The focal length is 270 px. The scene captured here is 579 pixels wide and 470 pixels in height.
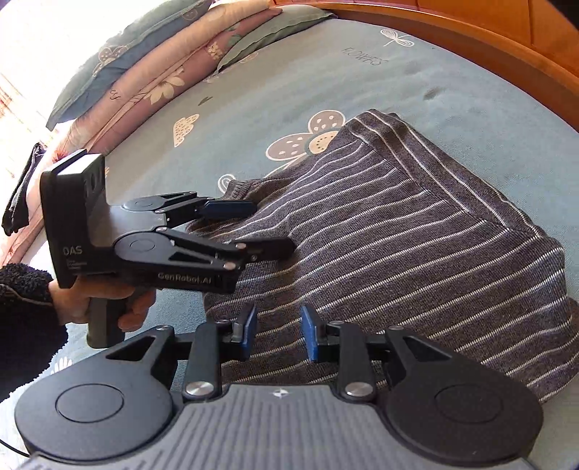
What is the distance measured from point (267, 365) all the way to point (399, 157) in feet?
0.639

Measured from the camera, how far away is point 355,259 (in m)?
0.180

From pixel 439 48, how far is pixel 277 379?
21.77 inches

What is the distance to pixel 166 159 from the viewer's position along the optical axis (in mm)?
474

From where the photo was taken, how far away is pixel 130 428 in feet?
0.129

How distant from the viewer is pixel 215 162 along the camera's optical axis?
1.263 ft

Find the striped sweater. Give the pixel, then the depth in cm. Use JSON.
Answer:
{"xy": [391, 231], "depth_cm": 17.8}

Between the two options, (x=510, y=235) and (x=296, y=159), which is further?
(x=296, y=159)

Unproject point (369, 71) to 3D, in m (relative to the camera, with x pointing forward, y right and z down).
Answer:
(0.354, 0.147, -0.288)

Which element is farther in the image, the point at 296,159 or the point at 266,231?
the point at 296,159

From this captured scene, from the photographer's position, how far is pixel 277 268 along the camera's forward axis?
204 mm

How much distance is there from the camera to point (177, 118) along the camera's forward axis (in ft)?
1.937

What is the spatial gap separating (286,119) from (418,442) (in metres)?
0.402

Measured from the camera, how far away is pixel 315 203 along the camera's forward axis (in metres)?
0.226

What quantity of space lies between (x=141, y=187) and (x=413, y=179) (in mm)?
465

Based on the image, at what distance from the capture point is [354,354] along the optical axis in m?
0.071

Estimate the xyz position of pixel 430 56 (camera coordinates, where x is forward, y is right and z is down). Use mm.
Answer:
(319, 258, -328)

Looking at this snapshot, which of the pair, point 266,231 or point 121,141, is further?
point 121,141
